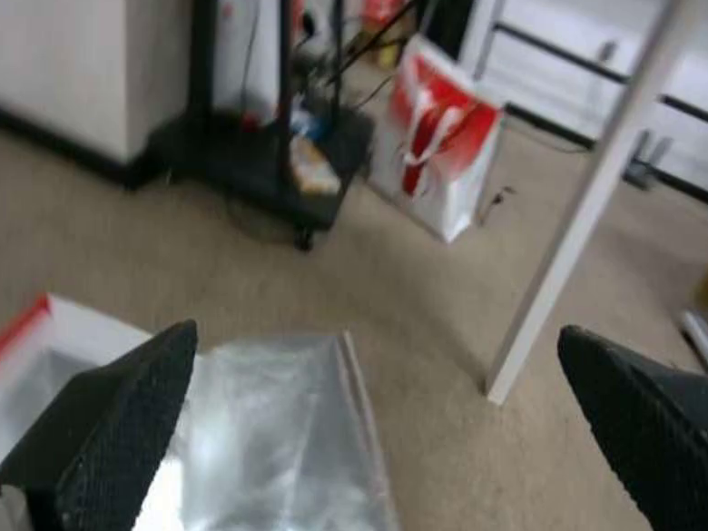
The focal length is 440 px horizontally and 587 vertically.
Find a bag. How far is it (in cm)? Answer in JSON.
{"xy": [435, 140], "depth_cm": 107.9}
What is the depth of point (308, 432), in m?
0.305
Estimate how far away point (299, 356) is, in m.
0.280
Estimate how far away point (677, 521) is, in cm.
8.1
